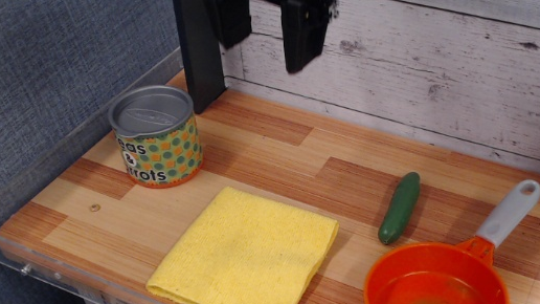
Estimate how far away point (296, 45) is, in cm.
36.6
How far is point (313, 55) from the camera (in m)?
0.391
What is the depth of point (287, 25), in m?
0.359
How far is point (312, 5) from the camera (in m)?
0.351
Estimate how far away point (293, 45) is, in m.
0.367
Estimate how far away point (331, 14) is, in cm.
35.2
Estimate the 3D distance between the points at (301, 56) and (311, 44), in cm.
1.7
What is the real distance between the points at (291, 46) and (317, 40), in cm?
2.4
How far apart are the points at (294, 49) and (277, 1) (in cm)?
2.8
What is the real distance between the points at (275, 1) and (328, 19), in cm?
3.7
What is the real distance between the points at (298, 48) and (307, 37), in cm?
0.9
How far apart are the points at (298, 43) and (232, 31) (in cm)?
6.4
